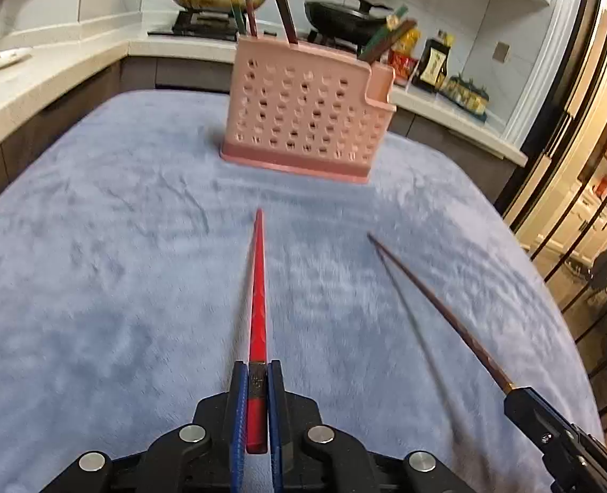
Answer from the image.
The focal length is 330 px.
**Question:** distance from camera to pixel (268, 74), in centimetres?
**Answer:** 29.3 centimetres

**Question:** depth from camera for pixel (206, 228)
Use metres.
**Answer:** 0.259 metres

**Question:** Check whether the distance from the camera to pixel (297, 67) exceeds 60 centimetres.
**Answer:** nope

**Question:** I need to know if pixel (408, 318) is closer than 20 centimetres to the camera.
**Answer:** nope

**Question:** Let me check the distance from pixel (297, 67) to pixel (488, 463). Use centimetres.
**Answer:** 37.3 centimetres

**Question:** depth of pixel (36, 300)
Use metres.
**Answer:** 0.161 metres

